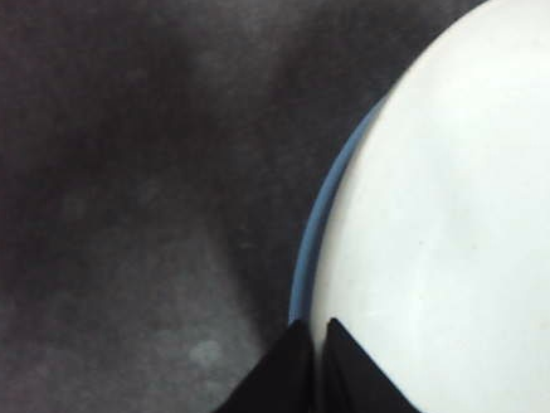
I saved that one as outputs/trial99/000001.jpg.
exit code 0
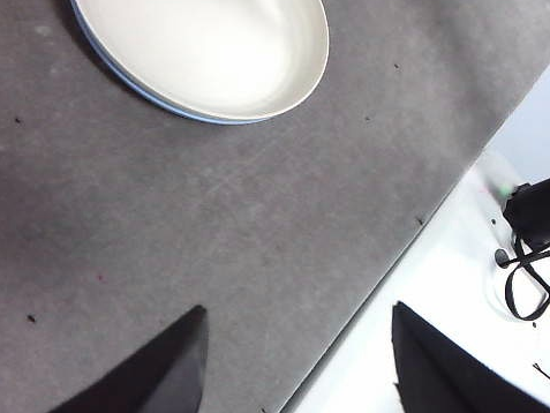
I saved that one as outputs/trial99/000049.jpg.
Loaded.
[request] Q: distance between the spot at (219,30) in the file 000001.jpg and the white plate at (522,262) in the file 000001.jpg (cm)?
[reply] 11.7 centimeters
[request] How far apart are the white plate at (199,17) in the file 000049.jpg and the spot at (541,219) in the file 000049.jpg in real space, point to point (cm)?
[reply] 36.6 centimeters
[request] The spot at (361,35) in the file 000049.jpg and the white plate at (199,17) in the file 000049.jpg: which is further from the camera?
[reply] the spot at (361,35) in the file 000049.jpg
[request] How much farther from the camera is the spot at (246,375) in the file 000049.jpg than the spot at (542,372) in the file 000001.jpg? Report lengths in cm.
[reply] 20.0 centimeters
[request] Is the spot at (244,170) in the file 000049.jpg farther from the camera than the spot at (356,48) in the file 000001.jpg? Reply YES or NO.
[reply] YES
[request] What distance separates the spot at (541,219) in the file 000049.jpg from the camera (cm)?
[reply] 49.7 centimeters
